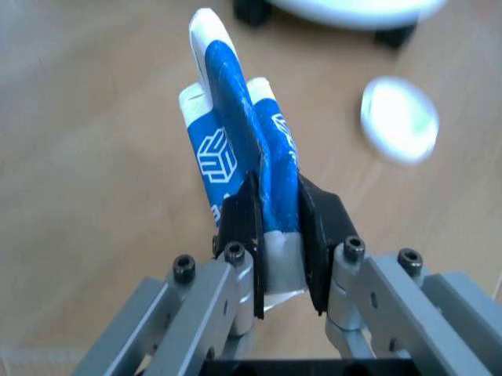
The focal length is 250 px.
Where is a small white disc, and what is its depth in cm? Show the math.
Pixel: (398, 117)
Endpoints: (360, 113), (438, 126)
Size in pixels = √((438 - 360)² + (126 - 113)²) = 79 px
Physical size ≈ 11.7 cm
Depth = focal length · physical size / size in pixels = 250 · 11.7 / 79 = 37.0 cm
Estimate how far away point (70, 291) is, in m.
0.251
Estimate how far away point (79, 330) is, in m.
0.237
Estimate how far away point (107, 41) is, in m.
0.422
